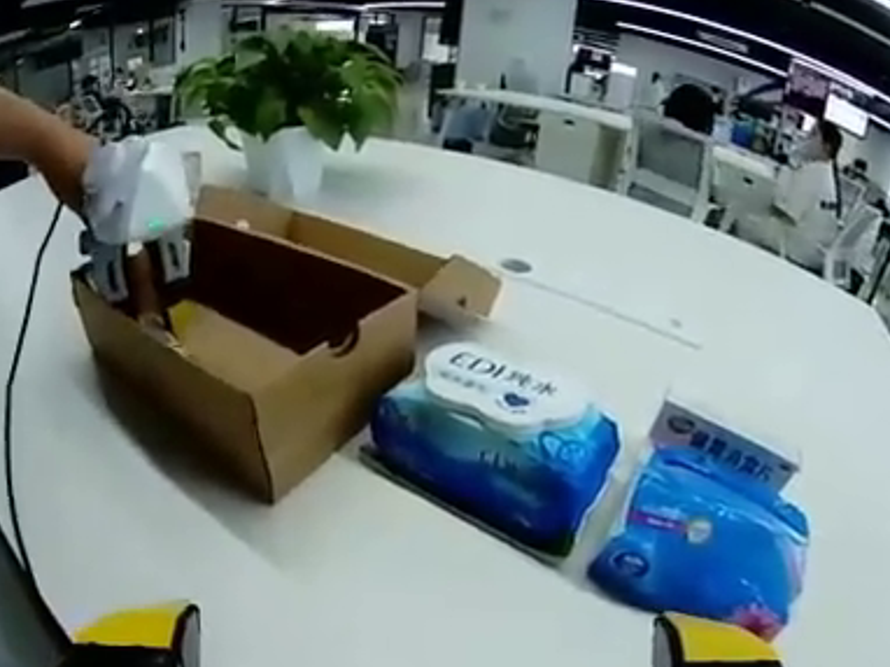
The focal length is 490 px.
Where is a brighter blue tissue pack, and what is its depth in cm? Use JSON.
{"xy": [502, 439], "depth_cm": 27.7}
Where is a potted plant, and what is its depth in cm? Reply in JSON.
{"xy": [299, 89], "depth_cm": 64.6}
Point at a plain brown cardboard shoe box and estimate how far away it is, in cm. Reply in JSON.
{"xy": [299, 313], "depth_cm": 41.9}
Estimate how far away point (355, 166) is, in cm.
98.2
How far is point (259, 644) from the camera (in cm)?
22.4
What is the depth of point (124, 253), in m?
0.329
